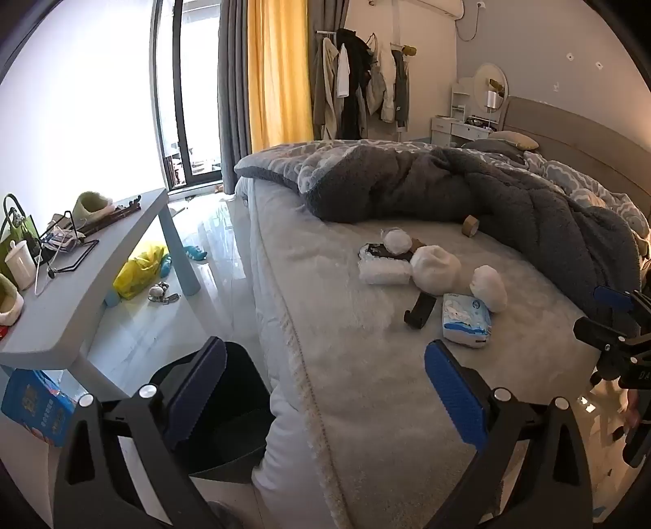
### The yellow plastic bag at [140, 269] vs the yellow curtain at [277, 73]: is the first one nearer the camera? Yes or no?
yes

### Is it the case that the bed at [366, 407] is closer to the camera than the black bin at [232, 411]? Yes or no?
yes

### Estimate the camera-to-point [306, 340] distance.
Estimated at 9.8 in.

